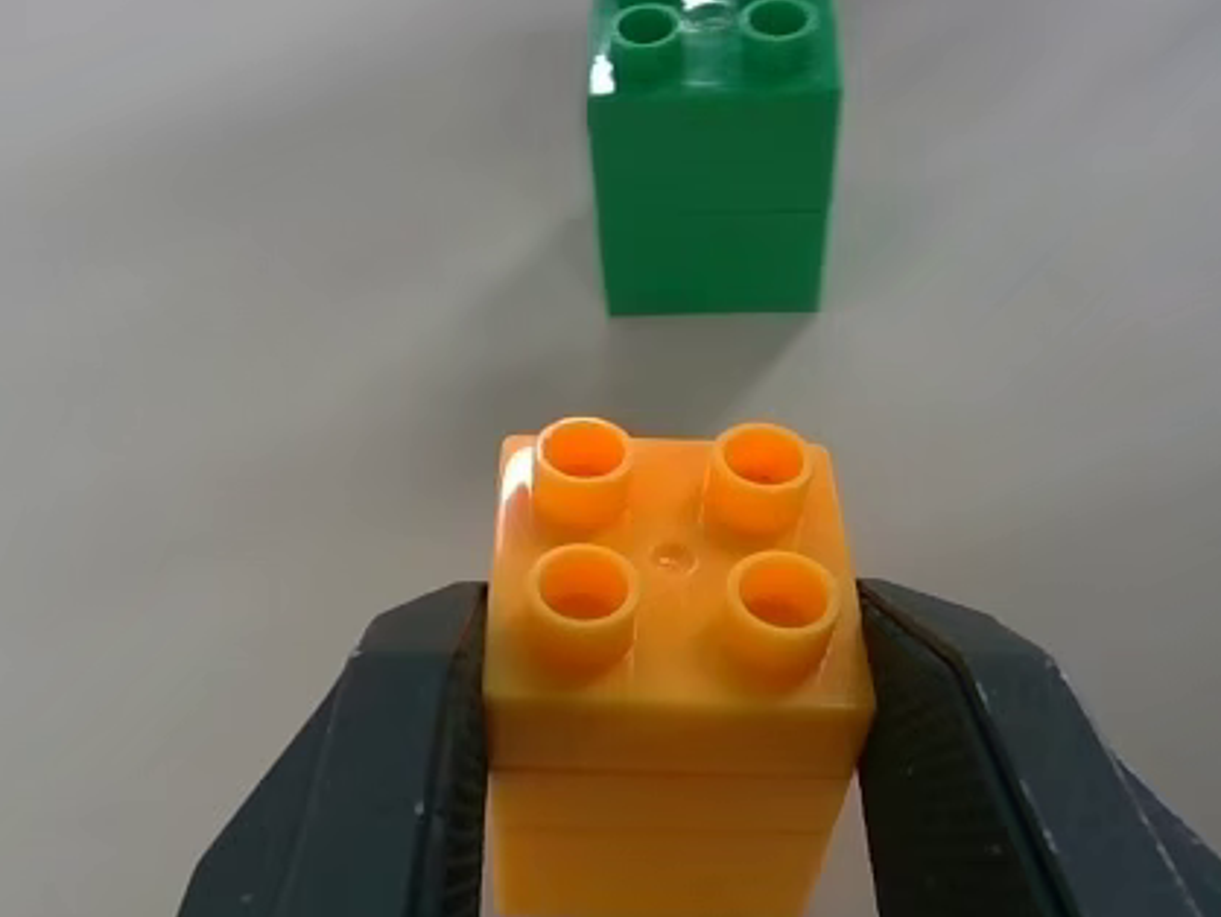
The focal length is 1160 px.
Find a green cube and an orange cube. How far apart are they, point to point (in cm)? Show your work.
Green cube: at (714, 121), depth ≈ 14.2 cm
Orange cube: at (676, 664), depth ≈ 9.0 cm
Difference across the image ≈ 6.2 cm
Depth difference = 14.2 − 9.0 = 5.2 cm
Distance = √(difference across the image² + depth difference²) = √(6.2² + 5.2²) = 8.1 cm
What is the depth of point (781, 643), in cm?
8.5
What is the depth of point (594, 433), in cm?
10.0
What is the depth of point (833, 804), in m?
0.098
